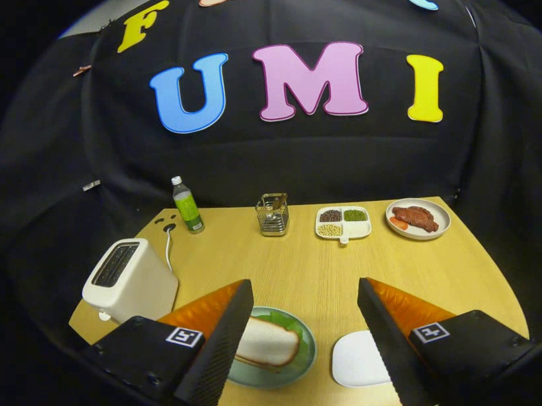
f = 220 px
Prompt: The point at 427,149 is how far from the point at 276,231?
a) 0.343 m b) 0.611 m
Response: b

Prompt: Find which of the point at 407,194 and the point at 183,290 lies farther from the camera.
a) the point at 407,194 b) the point at 183,290
Response: a

Prompt: Of the point at 463,218 and the point at 335,62, which is a longer way from the camera?
a) the point at 463,218 b) the point at 335,62
Response: a

